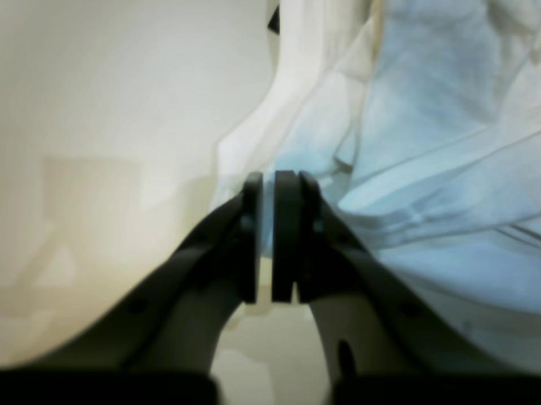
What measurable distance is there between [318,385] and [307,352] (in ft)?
0.07

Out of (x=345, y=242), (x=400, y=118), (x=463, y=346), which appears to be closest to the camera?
(x=463, y=346)

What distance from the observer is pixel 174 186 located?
0.523 ft

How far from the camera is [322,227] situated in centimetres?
8.9

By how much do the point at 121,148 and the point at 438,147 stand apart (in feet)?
0.50

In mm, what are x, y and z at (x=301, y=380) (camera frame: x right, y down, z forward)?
(18, 105, 177)

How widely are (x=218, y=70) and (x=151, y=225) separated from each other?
86 mm

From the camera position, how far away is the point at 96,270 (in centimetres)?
16.6

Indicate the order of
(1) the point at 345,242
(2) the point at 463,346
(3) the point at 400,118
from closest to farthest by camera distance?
(2) the point at 463,346
(1) the point at 345,242
(3) the point at 400,118

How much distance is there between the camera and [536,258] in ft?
0.53

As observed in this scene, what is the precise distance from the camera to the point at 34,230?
6.41 inches

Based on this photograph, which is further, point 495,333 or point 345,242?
point 495,333

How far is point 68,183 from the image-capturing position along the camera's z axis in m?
0.16

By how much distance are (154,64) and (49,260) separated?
4.56 inches

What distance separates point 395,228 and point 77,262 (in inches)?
6.43

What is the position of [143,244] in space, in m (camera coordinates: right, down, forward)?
(-0.067, 0.022, 0.164)

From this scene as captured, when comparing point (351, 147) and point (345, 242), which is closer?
point (345, 242)

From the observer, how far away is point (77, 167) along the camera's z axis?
0.518ft

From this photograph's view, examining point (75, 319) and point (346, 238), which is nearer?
point (346, 238)

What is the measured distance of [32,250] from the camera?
0.16 m

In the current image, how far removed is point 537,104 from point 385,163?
0.265 ft

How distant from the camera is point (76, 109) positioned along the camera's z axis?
0.505ft

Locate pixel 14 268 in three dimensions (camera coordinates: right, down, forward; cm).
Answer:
(-13.6, 3.5, 16.6)
